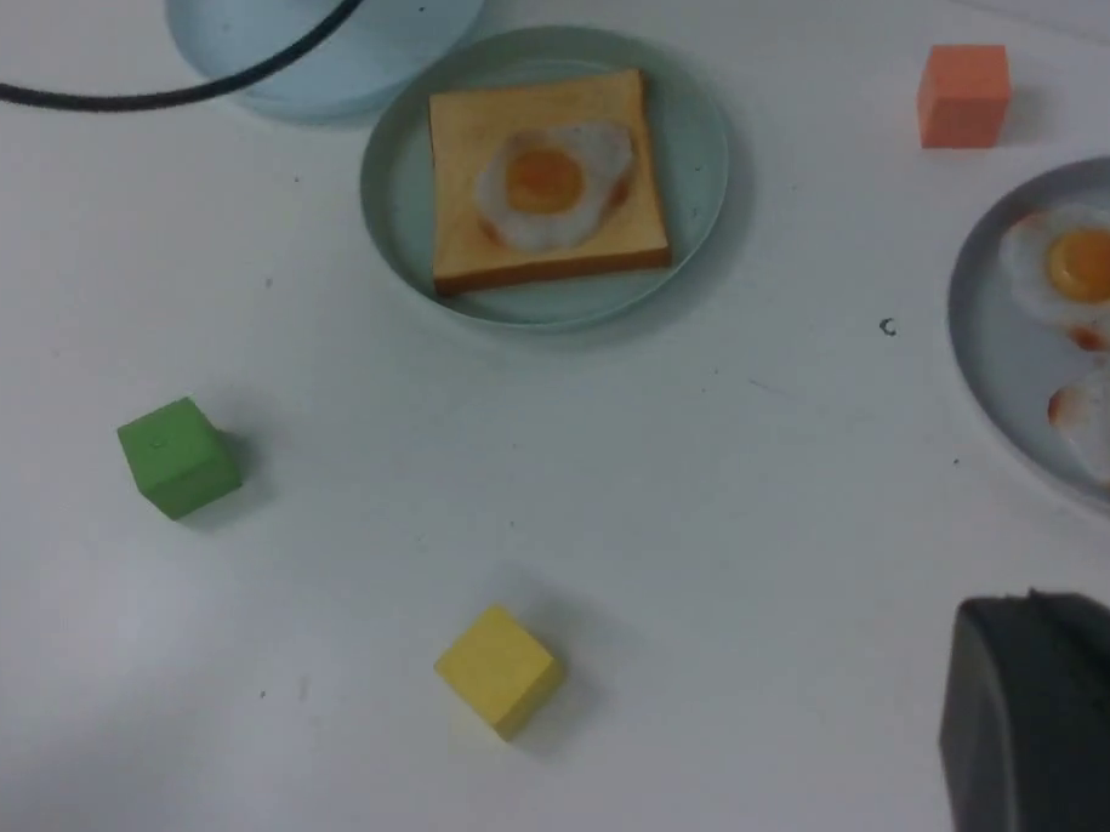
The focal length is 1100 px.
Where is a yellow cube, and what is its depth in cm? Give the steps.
Location: (496, 666)
Opposite edges: (463, 635), (538, 707)
Apparent span = √((538 - 463)² + (707 - 635)²) = 104 px
Physical span ≈ 4.2 cm
Depth = focal length · physical span / apparent span = 1100 · 4.2 / 104 = 44.4 cm
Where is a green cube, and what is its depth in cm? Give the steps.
Location: (172, 445)
Opposite edges: (154, 411), (201, 506)
Apparent span = √((201 - 154)² + (506 - 411)²) = 106 px
Physical span ≈ 4.7 cm
Depth = focal length · physical span / apparent span = 1100 · 4.7 / 106 = 48.8 cm
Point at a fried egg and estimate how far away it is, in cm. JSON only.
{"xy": [1083, 263], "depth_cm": 51.5}
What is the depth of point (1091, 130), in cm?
56.3
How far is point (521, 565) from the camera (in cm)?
48.5
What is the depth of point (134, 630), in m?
0.485
